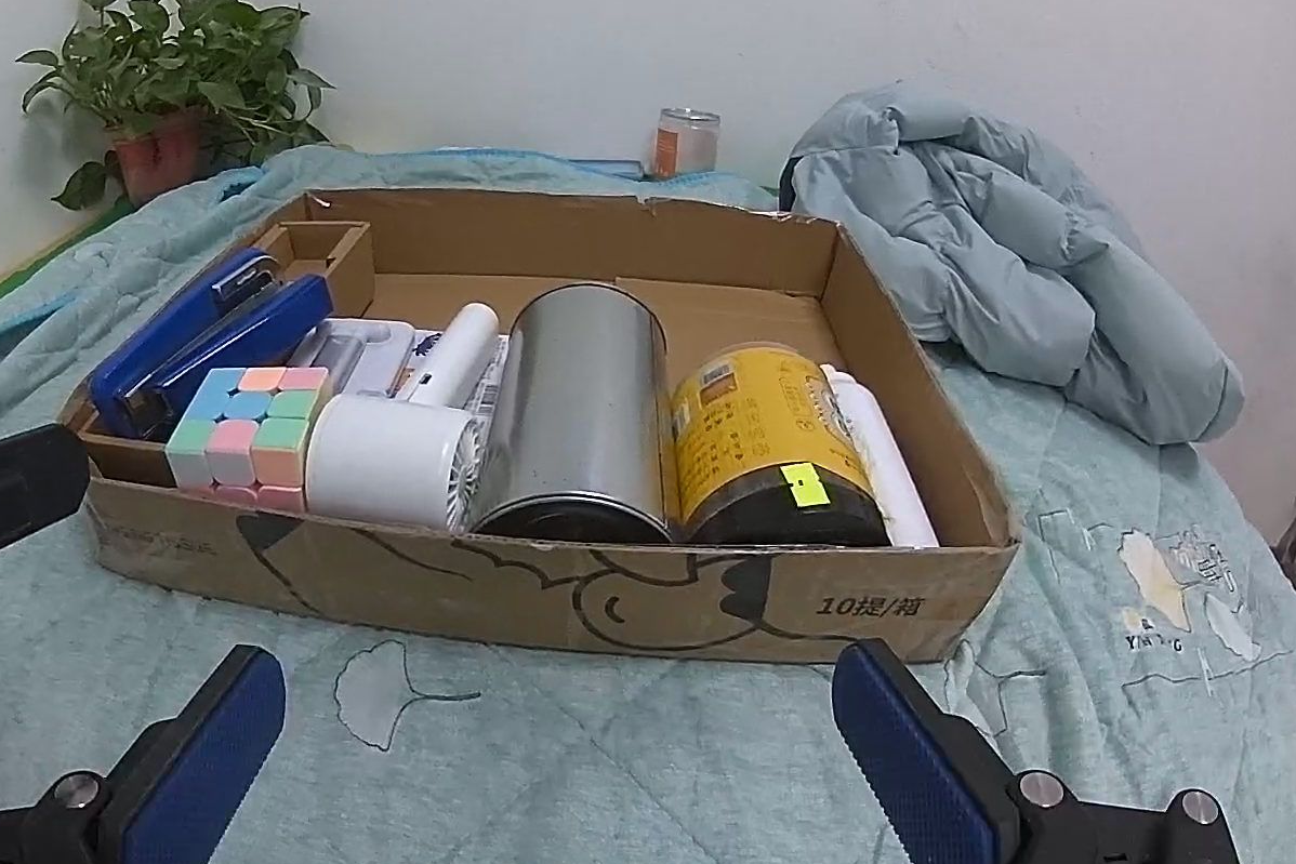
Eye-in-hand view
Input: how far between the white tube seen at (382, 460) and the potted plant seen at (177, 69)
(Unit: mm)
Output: around 729 millimetres
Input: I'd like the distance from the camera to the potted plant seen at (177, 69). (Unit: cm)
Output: around 61.8 centimetres
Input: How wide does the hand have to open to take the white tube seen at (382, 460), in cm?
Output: around 6.2 centimetres
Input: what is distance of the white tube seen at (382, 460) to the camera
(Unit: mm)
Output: around 230 millimetres
